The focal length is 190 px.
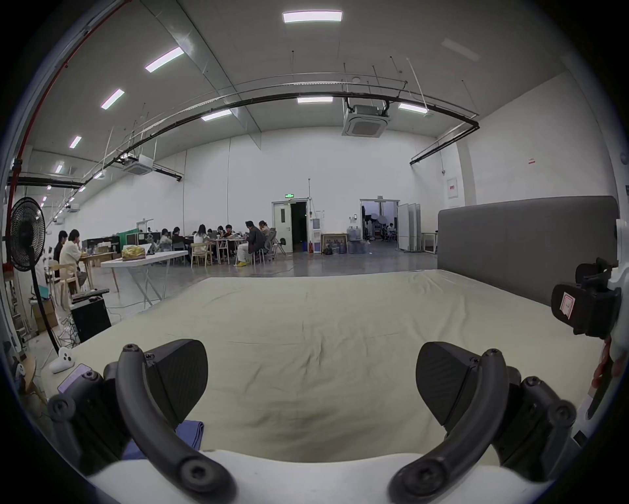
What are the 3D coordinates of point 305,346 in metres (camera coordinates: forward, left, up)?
(0.513, 0.027, -0.279)

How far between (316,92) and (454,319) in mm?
4263

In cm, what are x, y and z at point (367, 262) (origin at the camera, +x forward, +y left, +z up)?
(494.7, -144.7, -26.7)

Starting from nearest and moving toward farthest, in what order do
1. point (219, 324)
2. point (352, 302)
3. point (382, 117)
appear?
point (219, 324), point (352, 302), point (382, 117)

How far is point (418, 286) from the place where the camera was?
3.227 ft

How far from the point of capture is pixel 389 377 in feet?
1.149

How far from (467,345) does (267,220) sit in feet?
24.402

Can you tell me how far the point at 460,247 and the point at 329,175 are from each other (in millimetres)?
6750

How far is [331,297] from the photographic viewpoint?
3.041 feet

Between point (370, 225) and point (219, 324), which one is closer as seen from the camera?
point (219, 324)

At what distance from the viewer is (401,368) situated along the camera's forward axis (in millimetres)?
372

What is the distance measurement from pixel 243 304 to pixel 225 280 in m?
0.578

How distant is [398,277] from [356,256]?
498.7cm

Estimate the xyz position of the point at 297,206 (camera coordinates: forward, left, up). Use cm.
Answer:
(760.0, 72.9, 195.1)

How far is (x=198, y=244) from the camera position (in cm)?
455.3

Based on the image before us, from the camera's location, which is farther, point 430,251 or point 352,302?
point 430,251

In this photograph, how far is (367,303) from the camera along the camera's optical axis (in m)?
0.813

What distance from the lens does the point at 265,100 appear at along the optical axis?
2959 millimetres

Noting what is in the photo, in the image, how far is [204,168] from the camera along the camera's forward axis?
6.937 m

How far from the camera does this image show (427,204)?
23.367 feet

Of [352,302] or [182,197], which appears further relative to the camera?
[182,197]

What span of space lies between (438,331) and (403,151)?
874.8 centimetres

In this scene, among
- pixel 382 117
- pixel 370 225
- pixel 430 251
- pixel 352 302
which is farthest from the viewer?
pixel 370 225
